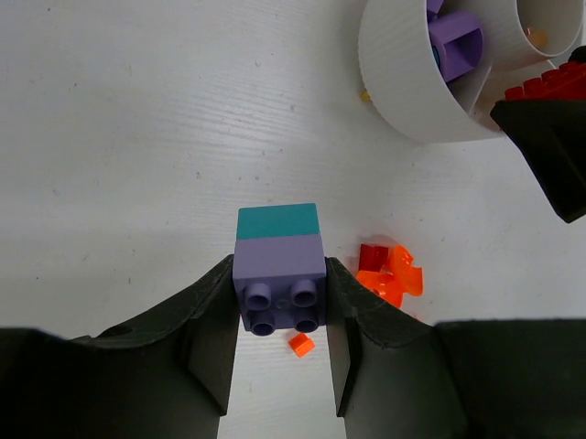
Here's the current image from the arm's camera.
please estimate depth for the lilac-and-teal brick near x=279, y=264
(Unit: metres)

Depth: 0.124 metres.

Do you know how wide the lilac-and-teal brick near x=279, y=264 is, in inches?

I'd say 1.2 inches.

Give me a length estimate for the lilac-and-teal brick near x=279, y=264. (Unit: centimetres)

Around 4.8 centimetres, longest side.

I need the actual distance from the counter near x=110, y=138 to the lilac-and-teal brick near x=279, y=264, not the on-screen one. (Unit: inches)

6.9 inches

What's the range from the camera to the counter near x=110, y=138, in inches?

The counter near x=110, y=138 sits about 9.2 inches away.

